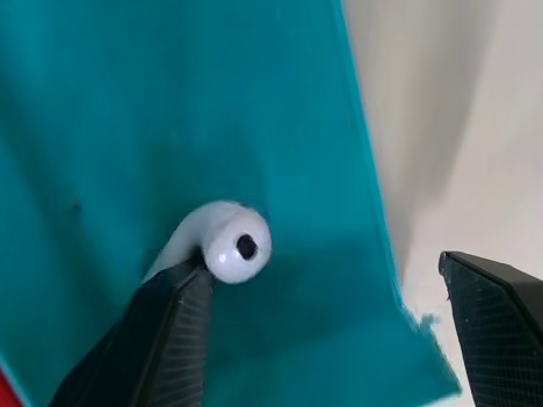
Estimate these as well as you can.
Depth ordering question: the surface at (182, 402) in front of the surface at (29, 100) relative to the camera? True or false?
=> true
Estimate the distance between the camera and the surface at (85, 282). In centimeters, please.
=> around 10.0 cm
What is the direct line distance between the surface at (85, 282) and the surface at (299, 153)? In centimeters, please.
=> around 5.4 cm
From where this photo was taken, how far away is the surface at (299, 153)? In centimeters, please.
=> around 10.3 cm
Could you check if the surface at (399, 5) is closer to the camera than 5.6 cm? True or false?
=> false
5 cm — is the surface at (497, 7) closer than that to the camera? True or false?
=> false
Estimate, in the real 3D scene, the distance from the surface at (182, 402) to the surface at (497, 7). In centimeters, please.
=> around 10.3 cm
